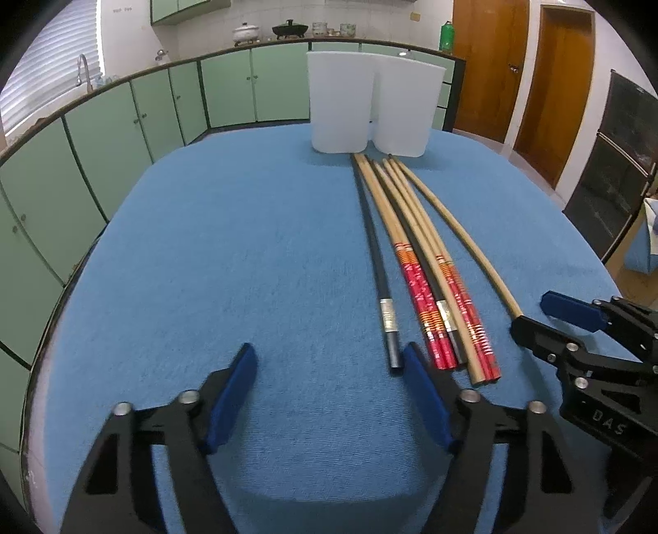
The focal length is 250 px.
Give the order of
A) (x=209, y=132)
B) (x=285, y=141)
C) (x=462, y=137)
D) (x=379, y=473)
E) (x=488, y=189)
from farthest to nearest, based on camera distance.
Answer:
(x=209, y=132) > (x=462, y=137) > (x=285, y=141) > (x=488, y=189) > (x=379, y=473)

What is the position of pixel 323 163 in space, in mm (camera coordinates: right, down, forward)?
(-5, -123, 248)

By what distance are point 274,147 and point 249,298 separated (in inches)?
8.79

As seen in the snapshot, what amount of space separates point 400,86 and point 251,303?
9.93 inches

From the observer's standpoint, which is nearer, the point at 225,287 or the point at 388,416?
the point at 388,416

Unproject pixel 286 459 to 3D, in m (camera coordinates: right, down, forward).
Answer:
(-0.018, 0.079, 0.090)

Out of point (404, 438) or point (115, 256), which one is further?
point (115, 256)

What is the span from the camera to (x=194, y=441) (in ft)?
0.171

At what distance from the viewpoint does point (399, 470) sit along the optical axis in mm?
86

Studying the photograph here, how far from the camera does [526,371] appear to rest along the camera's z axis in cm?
11.1

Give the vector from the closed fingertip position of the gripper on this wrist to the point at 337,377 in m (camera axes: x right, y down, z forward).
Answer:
(0.005, 0.013, -0.015)

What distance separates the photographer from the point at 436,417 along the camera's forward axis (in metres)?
0.069

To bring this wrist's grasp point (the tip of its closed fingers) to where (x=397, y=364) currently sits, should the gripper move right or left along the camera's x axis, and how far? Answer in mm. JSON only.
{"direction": "right", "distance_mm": 34}

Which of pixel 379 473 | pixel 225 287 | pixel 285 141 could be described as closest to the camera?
pixel 379 473

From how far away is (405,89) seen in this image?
20.0 centimetres

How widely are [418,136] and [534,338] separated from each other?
246 mm

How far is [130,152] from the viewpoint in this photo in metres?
0.939

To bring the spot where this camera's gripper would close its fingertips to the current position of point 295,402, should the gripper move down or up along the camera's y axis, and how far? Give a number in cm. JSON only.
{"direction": "down", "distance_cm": 2.3}

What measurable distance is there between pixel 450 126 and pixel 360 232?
213.1 cm

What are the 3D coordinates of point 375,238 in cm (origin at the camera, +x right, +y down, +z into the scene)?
(3.3, -2.8, 17.2)

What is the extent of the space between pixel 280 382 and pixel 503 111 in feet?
10.096

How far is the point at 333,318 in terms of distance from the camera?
136 millimetres

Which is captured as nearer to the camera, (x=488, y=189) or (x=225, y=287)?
(x=225, y=287)

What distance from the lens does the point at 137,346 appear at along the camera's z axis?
0.118m

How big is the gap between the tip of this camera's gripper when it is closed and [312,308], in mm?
23

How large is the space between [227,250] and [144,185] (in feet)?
0.665

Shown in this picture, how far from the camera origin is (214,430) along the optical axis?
0.200 feet
